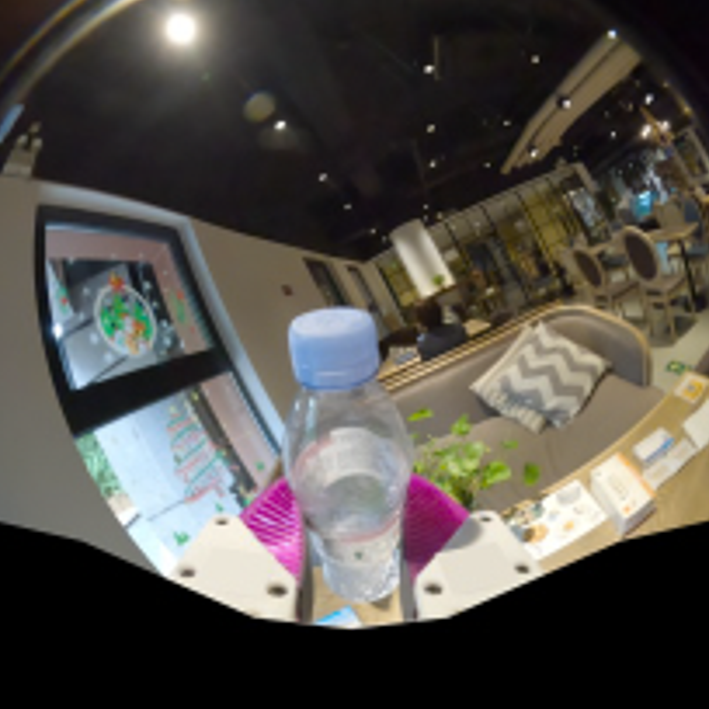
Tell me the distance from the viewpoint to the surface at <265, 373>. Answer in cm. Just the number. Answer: 189
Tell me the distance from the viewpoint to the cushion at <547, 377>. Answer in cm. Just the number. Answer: 107
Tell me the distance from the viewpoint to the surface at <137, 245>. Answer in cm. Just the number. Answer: 132
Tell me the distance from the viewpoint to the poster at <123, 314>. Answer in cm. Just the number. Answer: 111
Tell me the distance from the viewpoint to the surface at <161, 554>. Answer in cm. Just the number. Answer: 76
